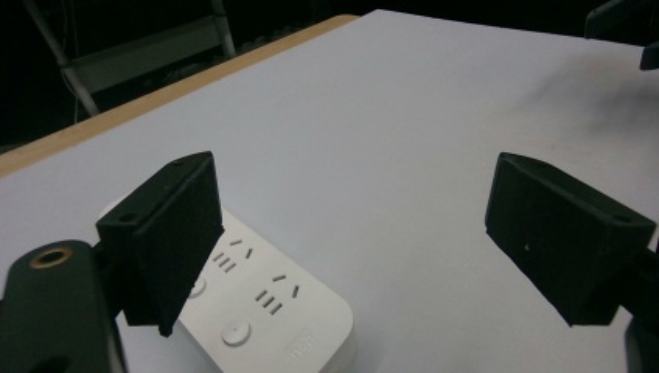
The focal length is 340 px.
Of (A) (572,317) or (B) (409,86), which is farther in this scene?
(B) (409,86)

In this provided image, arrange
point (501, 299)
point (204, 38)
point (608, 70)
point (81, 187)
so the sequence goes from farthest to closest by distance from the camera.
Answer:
point (204, 38) > point (608, 70) > point (81, 187) > point (501, 299)

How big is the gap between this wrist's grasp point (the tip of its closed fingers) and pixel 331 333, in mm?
95

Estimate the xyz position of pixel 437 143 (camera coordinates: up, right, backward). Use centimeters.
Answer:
(4.4, 10.9, -34.2)

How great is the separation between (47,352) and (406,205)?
0.833ft

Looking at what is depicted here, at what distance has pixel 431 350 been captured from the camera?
0.191 m

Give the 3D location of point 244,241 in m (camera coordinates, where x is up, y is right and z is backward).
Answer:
(-0.036, -0.055, -0.220)

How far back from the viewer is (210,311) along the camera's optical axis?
18.5 centimetres

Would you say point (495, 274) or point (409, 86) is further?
point (409, 86)

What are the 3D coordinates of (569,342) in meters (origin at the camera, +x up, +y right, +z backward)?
(-0.088, 0.135, -0.188)

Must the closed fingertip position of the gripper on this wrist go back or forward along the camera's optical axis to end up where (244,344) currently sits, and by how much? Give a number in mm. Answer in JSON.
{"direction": "forward", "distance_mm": 59}

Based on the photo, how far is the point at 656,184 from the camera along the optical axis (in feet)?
0.912

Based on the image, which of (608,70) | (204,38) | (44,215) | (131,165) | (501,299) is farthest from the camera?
(204,38)

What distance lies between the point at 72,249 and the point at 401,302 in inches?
7.38

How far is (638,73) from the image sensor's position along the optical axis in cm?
43.0

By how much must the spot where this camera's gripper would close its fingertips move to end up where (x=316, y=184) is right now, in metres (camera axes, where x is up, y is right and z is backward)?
(0.004, -0.022, -0.196)

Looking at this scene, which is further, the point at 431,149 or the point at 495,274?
the point at 431,149

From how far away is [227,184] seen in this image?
31.5 centimetres

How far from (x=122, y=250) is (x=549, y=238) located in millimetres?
94

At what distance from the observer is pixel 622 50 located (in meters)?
0.490

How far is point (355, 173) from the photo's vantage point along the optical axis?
0.315 m

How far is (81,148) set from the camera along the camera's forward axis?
0.371 meters

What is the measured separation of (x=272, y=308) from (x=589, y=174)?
0.954 ft

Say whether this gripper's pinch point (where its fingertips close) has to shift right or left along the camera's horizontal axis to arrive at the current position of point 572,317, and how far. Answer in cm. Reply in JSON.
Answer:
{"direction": "right", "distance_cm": 4.4}

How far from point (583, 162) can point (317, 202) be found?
24.5 centimetres

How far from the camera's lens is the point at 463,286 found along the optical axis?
220mm

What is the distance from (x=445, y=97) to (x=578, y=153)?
0.158 meters
